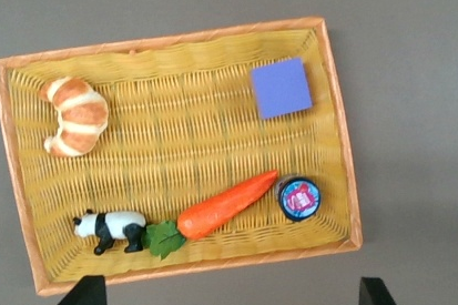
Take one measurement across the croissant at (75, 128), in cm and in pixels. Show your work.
Actual size ≈ 9.6 cm
Opposite edges: (71, 77), (78, 156)
Size in the image = √((78 − 71)² + (156 − 77)²) = 79 px
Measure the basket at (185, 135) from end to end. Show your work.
Actual size ≈ 39.8 cm
Opposite edges: (12, 178), (346, 129)
Size in the image = √((346 − 12)² + (178 − 129)²) = 338 px
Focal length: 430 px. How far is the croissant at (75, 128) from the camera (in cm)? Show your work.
Distance from the camera = focal length × actual size ÷ size in the image = 430 × 9.6 ÷ 79 = 52.3 cm
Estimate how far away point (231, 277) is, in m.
0.577
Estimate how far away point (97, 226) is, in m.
0.535
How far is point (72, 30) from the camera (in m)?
0.563
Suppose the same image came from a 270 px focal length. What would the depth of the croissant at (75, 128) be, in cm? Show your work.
Distance from the camera = focal length × actual size ÷ size in the image = 270 × 9.6 ÷ 79 = 32.8 cm
